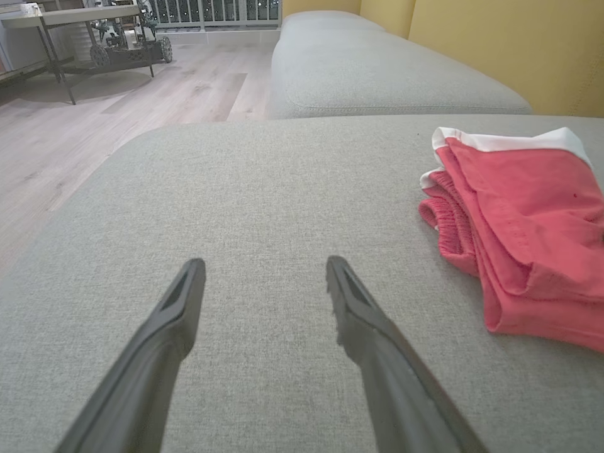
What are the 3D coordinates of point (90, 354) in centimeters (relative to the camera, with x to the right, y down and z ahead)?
(-12.7, 7.8, 17.2)

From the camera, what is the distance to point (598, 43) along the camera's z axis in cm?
60.3

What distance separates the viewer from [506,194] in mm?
244

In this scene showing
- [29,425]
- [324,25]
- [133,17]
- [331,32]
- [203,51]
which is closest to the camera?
[29,425]

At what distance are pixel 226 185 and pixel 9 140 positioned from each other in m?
1.70

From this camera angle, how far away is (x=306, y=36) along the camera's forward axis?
126.6 centimetres

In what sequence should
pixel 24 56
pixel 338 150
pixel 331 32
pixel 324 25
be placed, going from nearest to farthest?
pixel 338 150 → pixel 331 32 → pixel 324 25 → pixel 24 56

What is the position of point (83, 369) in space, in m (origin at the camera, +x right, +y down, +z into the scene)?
(-0.128, 0.085, 0.166)

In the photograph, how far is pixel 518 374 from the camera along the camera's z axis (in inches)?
7.37

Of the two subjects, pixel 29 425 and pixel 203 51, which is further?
pixel 203 51

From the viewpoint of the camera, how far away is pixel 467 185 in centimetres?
22.3

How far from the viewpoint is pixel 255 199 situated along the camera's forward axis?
0.28m

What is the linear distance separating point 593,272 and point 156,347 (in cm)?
22.8

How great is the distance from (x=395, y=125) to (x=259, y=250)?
0.29 meters

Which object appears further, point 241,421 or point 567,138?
point 567,138

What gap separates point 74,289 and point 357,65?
79.4 centimetres

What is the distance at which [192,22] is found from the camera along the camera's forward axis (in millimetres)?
3524

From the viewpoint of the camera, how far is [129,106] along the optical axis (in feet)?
5.47

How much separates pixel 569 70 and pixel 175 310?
34.74 inches

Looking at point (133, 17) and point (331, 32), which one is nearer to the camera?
point (331, 32)

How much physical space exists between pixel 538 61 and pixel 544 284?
0.79 meters

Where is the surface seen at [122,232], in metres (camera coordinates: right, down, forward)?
(-0.155, 0.005, 0.249)

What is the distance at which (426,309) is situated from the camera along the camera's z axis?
209 mm
